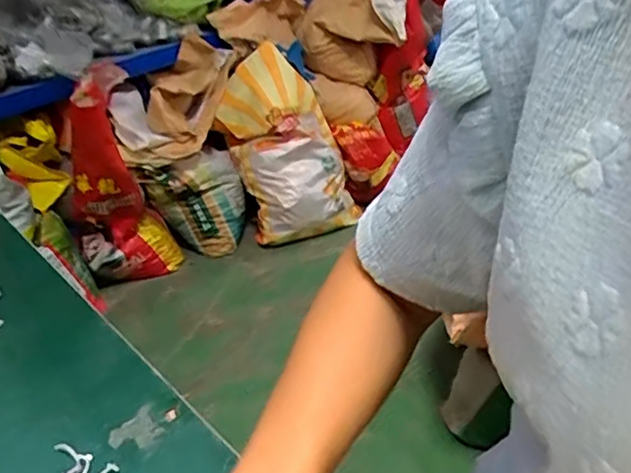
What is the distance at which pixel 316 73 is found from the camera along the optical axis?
1.95 metres

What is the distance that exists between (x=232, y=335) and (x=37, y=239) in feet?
1.89

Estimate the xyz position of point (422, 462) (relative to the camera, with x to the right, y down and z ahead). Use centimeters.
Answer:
(20.4, 43.1, 113.7)

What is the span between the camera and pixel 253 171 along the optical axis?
6.215 ft

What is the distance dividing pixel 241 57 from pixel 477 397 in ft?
4.24

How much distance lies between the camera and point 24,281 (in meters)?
0.53

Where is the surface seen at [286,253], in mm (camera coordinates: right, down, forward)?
(-91, 55, 1870)

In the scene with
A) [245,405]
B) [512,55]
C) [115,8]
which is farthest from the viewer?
[115,8]

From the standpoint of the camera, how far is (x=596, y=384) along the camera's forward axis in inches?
7.98

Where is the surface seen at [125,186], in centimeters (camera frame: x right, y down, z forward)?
(-53.7, -14.1, 168.9)

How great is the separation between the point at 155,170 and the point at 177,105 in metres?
0.23

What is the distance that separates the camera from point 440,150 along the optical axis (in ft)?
1.00

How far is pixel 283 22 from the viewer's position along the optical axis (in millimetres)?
2027

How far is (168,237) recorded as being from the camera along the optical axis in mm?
1887

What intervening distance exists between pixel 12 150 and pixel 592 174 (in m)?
1.74

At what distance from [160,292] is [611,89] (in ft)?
5.59

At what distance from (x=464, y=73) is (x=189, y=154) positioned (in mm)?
1652

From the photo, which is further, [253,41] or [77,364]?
[253,41]

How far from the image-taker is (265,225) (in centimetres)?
193.6

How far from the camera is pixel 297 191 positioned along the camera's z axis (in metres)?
1.92

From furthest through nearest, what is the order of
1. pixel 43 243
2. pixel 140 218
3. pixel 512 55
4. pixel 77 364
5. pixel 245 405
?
pixel 140 218 → pixel 43 243 → pixel 245 405 → pixel 77 364 → pixel 512 55

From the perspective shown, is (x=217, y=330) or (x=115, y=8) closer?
(x=217, y=330)
